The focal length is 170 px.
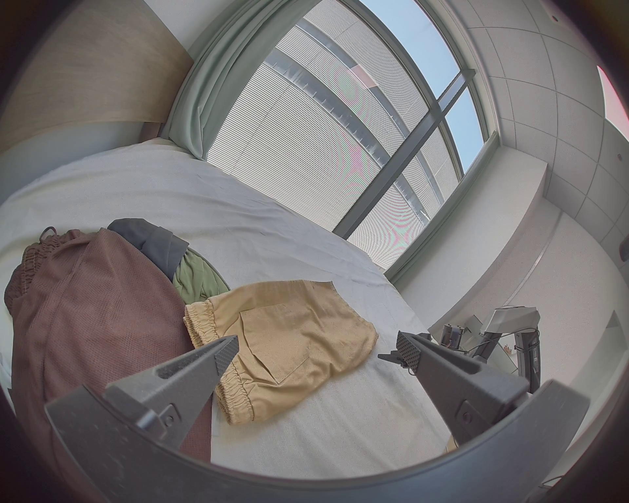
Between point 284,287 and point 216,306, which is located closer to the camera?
point 216,306

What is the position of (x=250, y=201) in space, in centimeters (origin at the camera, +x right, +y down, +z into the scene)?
(-32.1, -25.1, 80.1)

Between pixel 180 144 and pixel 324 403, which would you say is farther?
pixel 180 144

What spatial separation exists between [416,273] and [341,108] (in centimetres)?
199.2

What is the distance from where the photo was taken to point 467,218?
1632mm

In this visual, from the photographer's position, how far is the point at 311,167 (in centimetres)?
121.4

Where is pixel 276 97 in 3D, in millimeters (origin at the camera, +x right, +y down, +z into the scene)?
(-239, -966, 815)

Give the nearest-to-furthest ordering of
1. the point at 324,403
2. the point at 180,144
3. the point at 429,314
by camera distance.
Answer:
the point at 324,403 → the point at 180,144 → the point at 429,314

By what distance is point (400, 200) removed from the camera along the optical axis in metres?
1.62

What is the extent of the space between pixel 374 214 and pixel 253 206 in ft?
4.06

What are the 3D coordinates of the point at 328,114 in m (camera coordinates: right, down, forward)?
(0.103, -0.979, 1.003)

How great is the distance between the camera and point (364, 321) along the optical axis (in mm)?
517

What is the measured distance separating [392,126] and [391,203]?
0.74 metres

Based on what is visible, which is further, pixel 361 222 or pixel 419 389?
pixel 361 222

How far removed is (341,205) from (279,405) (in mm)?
1556

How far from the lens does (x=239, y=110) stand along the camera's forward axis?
2.585 ft

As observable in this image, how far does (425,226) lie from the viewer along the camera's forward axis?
1884 mm

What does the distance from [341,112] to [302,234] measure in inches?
38.65

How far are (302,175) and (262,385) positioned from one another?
50.89 inches

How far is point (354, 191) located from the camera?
1.51 metres

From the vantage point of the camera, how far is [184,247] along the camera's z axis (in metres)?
0.27

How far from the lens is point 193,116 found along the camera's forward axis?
0.62 metres

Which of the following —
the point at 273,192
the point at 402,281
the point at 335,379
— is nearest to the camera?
the point at 335,379
